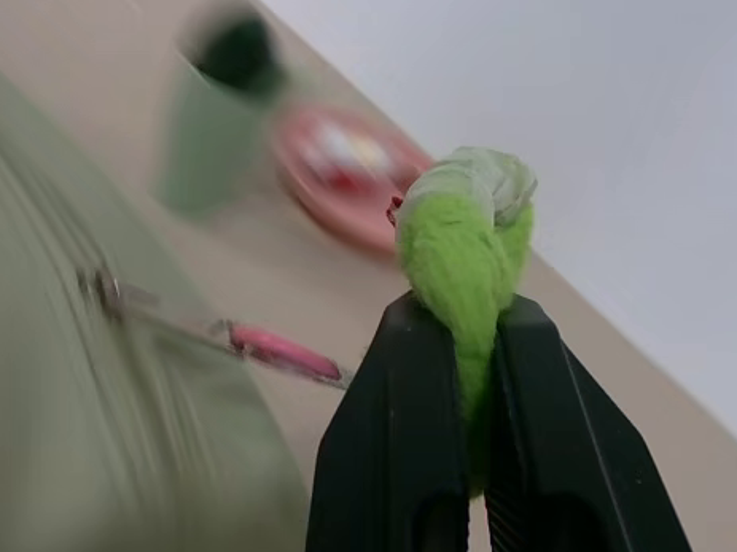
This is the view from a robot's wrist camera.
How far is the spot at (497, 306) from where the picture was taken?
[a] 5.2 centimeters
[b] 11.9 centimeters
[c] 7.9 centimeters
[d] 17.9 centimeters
[c]

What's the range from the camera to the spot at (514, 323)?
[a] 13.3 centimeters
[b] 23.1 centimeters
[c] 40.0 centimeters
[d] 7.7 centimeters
[d]

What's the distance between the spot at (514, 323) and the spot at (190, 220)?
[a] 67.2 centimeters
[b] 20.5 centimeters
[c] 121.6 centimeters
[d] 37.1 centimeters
[d]

